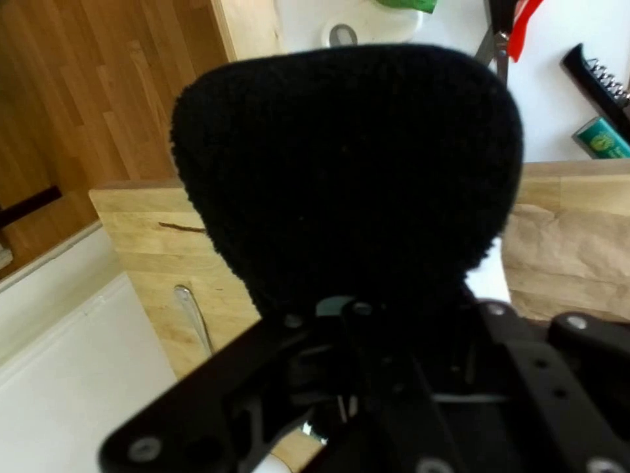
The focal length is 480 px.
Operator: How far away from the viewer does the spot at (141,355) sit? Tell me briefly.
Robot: Close to 78.9 inches.
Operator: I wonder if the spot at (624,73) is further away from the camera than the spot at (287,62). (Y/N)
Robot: Y
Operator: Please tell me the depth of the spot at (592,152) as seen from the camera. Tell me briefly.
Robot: About 17.1 inches.
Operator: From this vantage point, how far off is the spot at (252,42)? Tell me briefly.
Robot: Approximately 18.1 inches.
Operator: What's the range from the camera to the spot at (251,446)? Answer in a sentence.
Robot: The spot at (251,446) sits about 3.9 inches away.
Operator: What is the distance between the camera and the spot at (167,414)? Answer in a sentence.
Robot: I'd estimate 3.5 inches.
